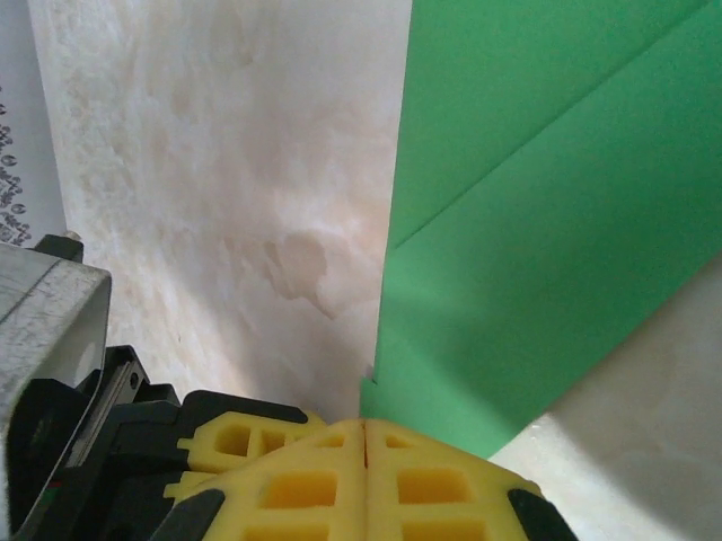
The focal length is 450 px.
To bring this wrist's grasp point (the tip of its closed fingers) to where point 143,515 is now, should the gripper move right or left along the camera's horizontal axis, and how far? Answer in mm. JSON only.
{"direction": "left", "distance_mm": 56}

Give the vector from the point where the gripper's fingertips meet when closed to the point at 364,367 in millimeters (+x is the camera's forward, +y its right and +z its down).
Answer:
(46, 1, -6)

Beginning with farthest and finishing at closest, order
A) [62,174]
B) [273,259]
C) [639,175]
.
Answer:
[62,174] > [273,259] > [639,175]

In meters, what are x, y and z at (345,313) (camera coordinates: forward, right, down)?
(0.141, -0.005, 0.012)

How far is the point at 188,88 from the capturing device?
0.659 ft

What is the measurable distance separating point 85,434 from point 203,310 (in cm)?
10.8

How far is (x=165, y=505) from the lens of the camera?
0.373ft

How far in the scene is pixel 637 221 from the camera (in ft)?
0.241

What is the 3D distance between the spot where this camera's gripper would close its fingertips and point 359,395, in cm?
5.1

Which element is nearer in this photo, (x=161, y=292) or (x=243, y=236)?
(x=243, y=236)

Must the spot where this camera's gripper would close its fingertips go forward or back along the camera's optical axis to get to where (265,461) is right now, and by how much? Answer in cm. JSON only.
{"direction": "back", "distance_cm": 2.1}

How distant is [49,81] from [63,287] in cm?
50.5

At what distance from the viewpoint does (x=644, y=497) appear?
8.2 centimetres

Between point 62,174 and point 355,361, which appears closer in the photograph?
point 355,361

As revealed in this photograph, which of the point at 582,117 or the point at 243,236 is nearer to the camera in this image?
the point at 582,117

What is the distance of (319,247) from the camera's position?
0.145m

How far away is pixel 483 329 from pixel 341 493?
1.96 inches

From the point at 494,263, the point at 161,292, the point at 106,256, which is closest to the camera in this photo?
the point at 494,263

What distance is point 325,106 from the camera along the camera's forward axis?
0.130m

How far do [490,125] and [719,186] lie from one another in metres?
0.041

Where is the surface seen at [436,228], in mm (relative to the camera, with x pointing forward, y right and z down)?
(106, 18, -11)

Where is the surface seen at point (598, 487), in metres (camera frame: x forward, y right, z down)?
(0.088, 0.048, 0.043)

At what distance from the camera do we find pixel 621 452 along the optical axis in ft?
0.274

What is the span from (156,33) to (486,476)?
24.6 cm

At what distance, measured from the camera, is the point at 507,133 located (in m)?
0.088

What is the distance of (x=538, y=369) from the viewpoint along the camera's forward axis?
9.1 cm
